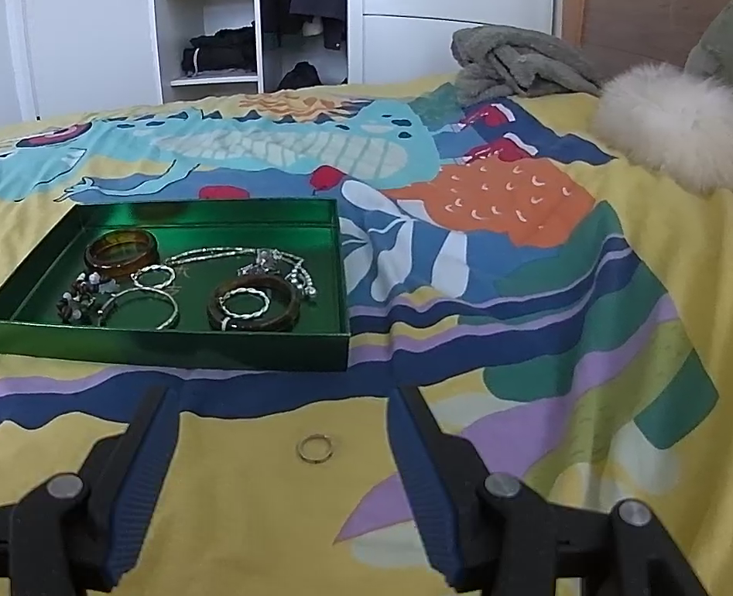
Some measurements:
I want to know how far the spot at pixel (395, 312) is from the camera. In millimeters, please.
373mm

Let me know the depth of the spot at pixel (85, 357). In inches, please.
12.1in

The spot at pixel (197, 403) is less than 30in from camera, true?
Yes

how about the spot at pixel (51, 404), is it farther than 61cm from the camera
No

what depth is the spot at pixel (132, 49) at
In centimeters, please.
188.4cm

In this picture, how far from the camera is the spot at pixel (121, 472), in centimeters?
7.4cm

